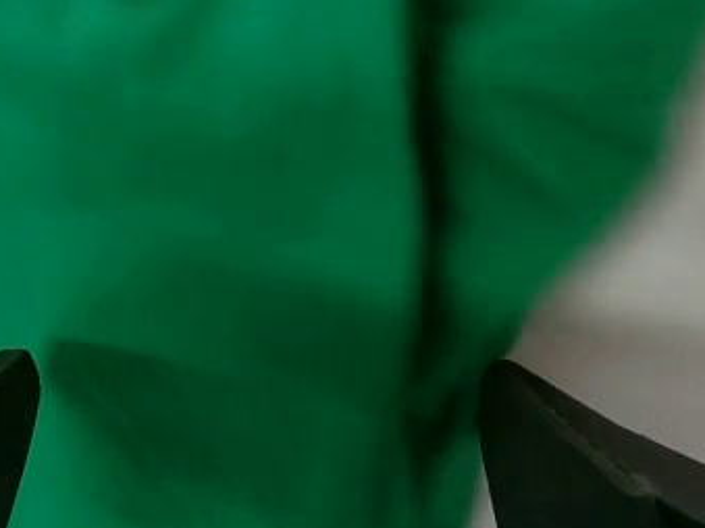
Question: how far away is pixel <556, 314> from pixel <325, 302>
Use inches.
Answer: 1.6 in.

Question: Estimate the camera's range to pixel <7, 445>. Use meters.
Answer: 0.131 m.

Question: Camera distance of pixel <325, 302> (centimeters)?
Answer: 14.8 cm.

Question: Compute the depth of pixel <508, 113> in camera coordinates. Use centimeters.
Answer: 13.2 cm.

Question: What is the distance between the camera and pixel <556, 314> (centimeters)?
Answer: 14.6 cm.

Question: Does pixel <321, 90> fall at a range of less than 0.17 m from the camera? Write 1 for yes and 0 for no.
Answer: 1

